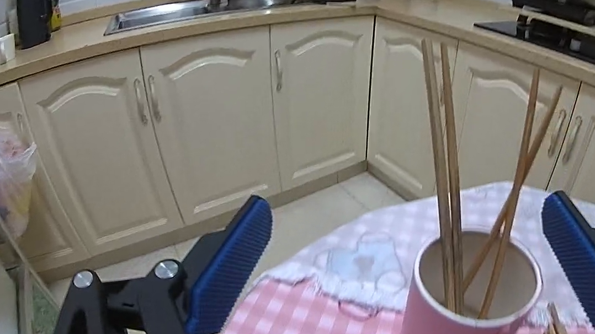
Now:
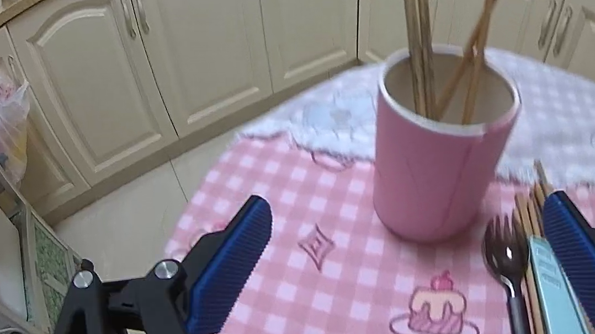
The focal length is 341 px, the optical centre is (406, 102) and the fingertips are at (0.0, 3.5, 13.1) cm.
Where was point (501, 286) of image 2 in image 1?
out of view
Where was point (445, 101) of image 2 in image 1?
[471, 274]
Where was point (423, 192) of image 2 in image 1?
out of view
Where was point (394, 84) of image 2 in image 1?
[425, 265]
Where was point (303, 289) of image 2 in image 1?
out of view
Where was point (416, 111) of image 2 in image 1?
[447, 297]
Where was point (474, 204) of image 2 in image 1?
out of view
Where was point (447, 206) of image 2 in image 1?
out of view
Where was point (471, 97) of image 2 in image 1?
[496, 271]
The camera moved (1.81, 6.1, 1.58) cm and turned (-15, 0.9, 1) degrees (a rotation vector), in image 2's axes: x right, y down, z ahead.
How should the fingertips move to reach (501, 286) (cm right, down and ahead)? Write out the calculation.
Same point in image 1: out of view, so can't triangulate
Estimated depth ≈ 20.0 cm
Right of the camera ≈ 6.5 cm
Down from the camera ≈ 12.5 cm
Offset = (right, down, depth) − fingertips = (6.5, 12.5, 20.0) − (0.0, 3.5, 13.1) = (6.5, 9.0, 6.9) cm
Would closing now pinch that exact spot? no
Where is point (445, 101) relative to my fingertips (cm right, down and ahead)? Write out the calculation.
Same point in image 1: (471, 274)
Lens distortion: too large to triangulate
Estimated depth ≈ 21.2 cm
Right of the camera = (x − centre x) × depth ÷ focal length = (445 − 406) × 21.2 ÷ 341 = 2.4 cm
Down from the camera = (y − centre y) × depth ÷ focal length = (101 − 102) × 21.2 ÷ 341 = -0.1 cm
Offset = (right, down, depth) − fingertips = (2.4, -0.1, 21.2) − (0.0, 3.5, 13.1) = (2.4, -3.6, 8.1) cm
Would closing now pinch that exact spot? no
